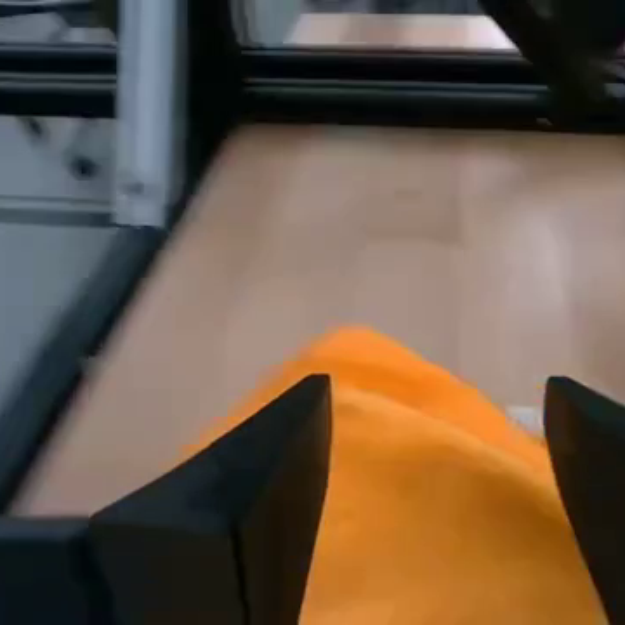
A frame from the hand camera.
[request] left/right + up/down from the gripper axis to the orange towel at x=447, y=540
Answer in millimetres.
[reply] right 4 mm, down 63 mm
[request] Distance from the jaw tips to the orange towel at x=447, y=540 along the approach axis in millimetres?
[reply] 34 mm
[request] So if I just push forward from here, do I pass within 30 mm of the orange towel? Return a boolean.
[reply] false
